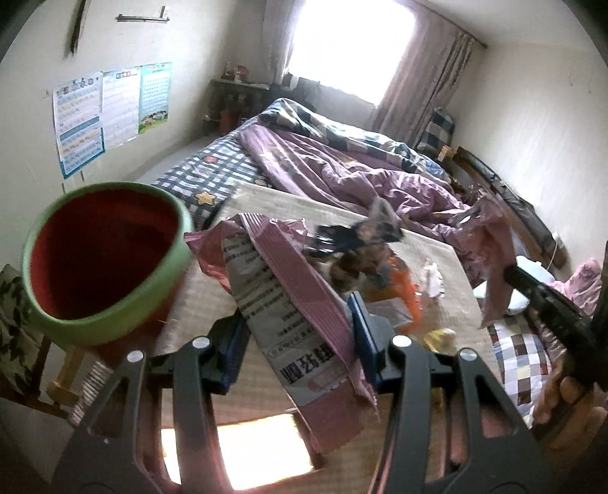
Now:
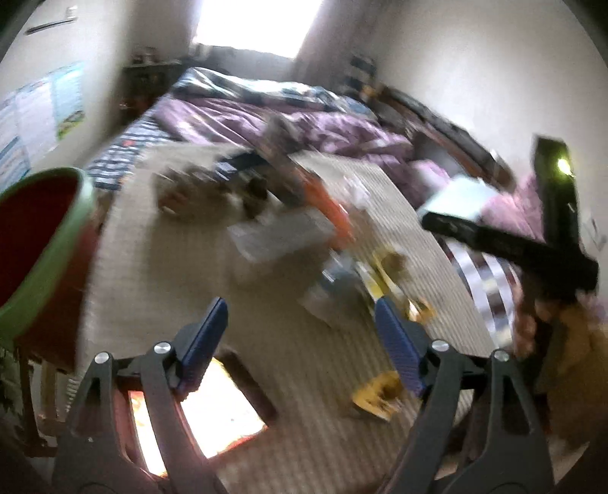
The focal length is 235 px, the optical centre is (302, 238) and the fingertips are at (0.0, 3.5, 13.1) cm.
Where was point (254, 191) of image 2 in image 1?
[349, 270]
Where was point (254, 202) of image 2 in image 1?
[344, 277]
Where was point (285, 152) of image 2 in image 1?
[382, 238]
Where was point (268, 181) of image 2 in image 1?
[361, 260]
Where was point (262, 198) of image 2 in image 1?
[353, 276]
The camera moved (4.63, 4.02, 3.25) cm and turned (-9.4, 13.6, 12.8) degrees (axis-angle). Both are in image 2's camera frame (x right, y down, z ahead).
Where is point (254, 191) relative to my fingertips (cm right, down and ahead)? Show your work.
Same point in image 1: (349, 270)
Lens distortion: small
Corrected for the turn = (349, 270) rotated by (9.4, -13.6, -12.8) degrees = (294, 226)
Shift in x = 294 - 254 = 40 px
Pixels from centre = 294 - 302 = -8 px
Depth = (focal length * move right - pixels from centre * move ahead) / shift = (235 * 4.63 - (-8) * 3.25) / 40 = (1088.05 - (-26)) / 40 = 1114.05 / 40 = 27.9 cm
Right of the camera: about -5.8 cm
Down from the camera: about -5.8 cm
Offset = (right, down, depth) - fingertips = (-5.8, -5.8, 27.9) - (0.0, 3.5, 13.1) = (-5.8, -9.3, 14.8) cm
Would closing now pinch that exact spot? no
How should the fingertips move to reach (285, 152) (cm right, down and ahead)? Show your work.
Same point in image 1: (382, 238)
Lens distortion: too large to triangulate
Depth by eye: about 27.8 cm
Right of the camera: about -2.1 cm
Down from the camera: about -10.8 cm
Offset = (right, down, depth) - fingertips = (-2.1, -10.8, 27.8) - (0.0, 3.5, 13.1) = (-2.1, -14.3, 14.7) cm
Would closing now pinch that exact spot? no
